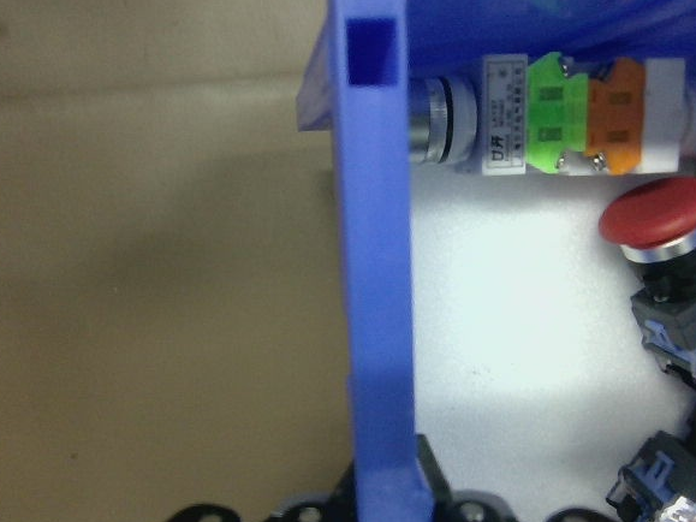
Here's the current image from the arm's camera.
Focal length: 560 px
<question>What depth does the camera see the surface at (673, 444) at?</question>
<answer>About 284 mm.</answer>
<question>From the camera's point of view, how much farther is the surface at (238, 282) than the red mushroom button at (660, 219)?</question>
<answer>About 47 mm.</answer>
<question>Tell me how far into the scene the surface at (132, 399) sits, measured from the camera.</question>
<answer>About 301 mm.</answer>
